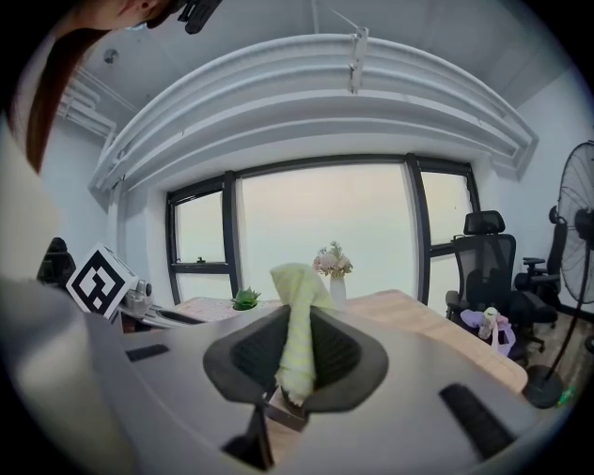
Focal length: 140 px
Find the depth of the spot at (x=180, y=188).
Approx. 53.0 inches.

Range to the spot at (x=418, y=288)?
Approx. 39.8 inches.

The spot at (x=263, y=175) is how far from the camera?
Approx. 49.7 inches.

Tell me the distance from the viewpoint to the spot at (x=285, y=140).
Approx. 34.4 inches.

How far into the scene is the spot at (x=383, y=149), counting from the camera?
Approx. 38.4 inches.

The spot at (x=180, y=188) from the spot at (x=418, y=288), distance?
Approx. 106.2 inches.

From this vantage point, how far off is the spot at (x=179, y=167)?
Approx. 40.1 inches.

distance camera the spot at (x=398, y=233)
Approx. 42.7 inches.

